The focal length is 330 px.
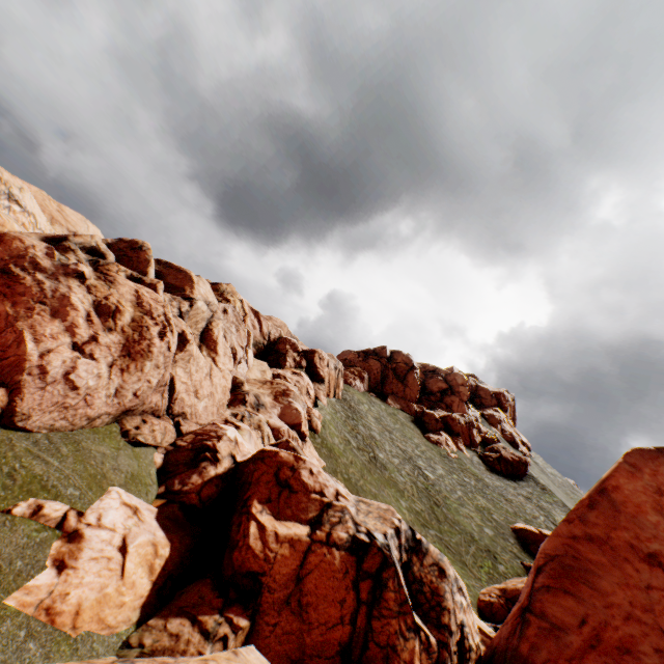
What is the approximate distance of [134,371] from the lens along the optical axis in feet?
43.7

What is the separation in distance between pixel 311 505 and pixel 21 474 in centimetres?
899

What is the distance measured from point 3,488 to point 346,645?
10568 millimetres

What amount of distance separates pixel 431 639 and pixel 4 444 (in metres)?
14.5

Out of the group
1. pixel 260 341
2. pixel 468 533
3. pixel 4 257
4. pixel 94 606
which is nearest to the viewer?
pixel 94 606

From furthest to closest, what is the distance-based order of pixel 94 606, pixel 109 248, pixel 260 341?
pixel 260 341
pixel 109 248
pixel 94 606

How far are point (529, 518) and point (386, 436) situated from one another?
64.5ft

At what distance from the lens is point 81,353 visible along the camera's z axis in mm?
12008

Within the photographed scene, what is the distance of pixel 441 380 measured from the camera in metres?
73.6

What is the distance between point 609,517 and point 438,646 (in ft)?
28.4

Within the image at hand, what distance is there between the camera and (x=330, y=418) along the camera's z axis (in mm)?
38094

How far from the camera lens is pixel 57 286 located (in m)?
13.0

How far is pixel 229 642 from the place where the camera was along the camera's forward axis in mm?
8859

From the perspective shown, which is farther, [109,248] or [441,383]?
[441,383]

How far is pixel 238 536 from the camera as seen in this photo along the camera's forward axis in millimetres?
11117

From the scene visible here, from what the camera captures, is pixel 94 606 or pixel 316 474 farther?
pixel 316 474

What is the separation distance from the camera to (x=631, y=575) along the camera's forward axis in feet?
40.2

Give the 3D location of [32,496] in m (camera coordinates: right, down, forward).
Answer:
(-8.06, 4.43, 8.95)

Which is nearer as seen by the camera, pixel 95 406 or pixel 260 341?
pixel 95 406

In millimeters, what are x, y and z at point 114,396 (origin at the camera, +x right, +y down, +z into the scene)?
(-8281, 2470, 12648)

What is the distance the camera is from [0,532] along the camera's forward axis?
7.93 meters

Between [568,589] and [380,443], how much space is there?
2977 centimetres

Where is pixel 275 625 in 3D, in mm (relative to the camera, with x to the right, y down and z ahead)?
(-1675, 8683, 9836)
